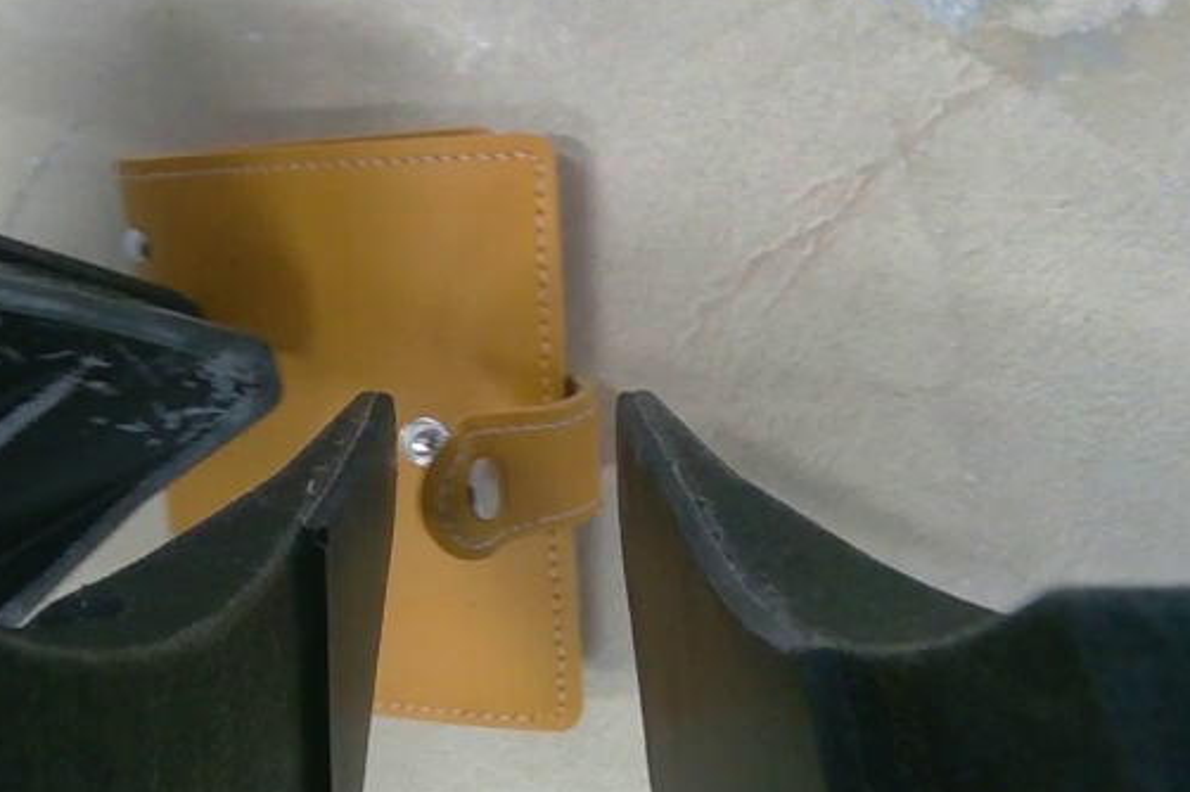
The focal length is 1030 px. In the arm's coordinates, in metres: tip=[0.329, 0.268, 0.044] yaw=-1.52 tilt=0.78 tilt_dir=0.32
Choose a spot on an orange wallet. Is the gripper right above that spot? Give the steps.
Orange wallet: pixel (359, 247)
Where the gripper would land: (538, 378)
Gap right in the picture ≈ -0.032 m
Gap up in the picture ≈ 0.021 m
Picture right, in the arm's axes = (cos(yaw), sin(yaw)) = (cos(-1.52), sin(-1.52)) = (0.051, -0.999)
Picture up, in the arm's axes = (-sin(yaw), cos(yaw)) = (0.999, 0.051)
Move = gap right × picture right + gap up × picture up = -0.032 × (0.051, -0.999) + 0.021 × (0.999, 0.051) = (0.019, 0.033) m
New position = tip + move = (0.329, 0.268) + (0.019, 0.033) = (0.348, 0.301) m
Length of the move = √(0.019² + 0.033²) = 0.038 m
Lined up (within 0.02 m)? 0.038 ≥ 0.02, so no
